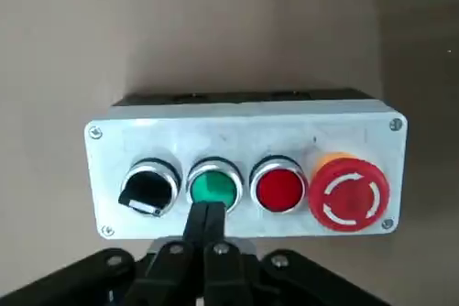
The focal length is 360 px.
**Does a 1.7 cm opening suffice to grasp the big red stop button at (348, 190) across its width?**
Nope

